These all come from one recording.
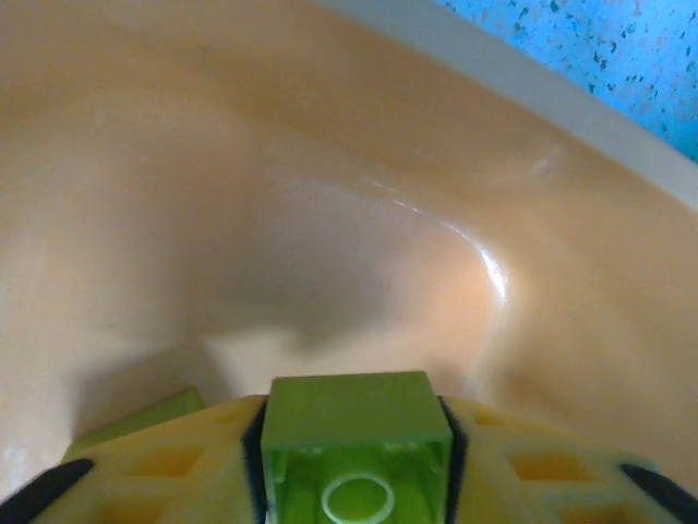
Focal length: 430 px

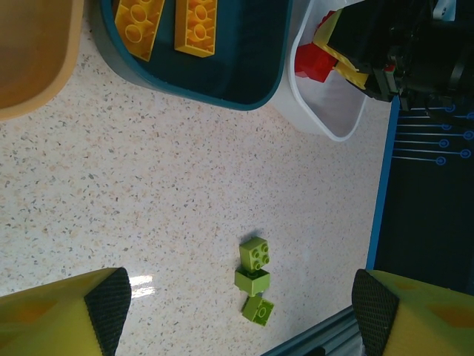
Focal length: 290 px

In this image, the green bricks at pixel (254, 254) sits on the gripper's right.
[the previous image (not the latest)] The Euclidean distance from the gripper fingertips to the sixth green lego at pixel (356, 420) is 17mm.
